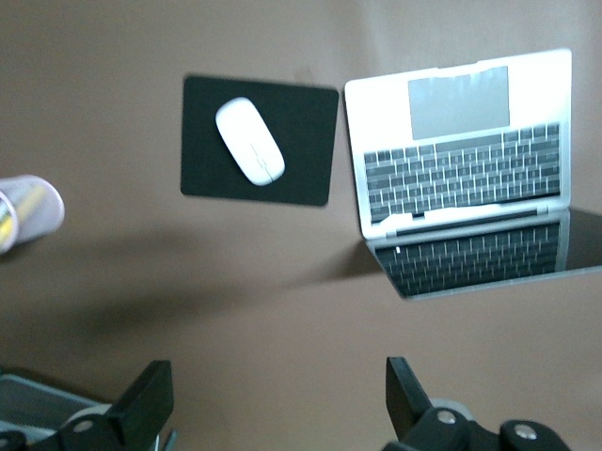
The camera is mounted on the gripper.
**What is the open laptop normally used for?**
A laptop is normally used for computing tasks such as typing, browsing and working with files.

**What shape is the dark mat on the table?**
The dark mat is rectangular.

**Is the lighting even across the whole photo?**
No, the laptop's palm rest is brightly lit while other parts of the scene are dimmer and shadowed.

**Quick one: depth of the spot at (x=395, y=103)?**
The scene depth at the spot at (x=395, y=103) is 18.9 in.

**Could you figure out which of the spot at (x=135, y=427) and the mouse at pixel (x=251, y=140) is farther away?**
Between the mouse at pixel (x=251, y=140) and the spot at (x=135, y=427), the one that lies farther from the camera is the mouse at pixel (x=251, y=140).

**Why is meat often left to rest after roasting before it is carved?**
Resting helps the meat hold on to its juices when it is cut.

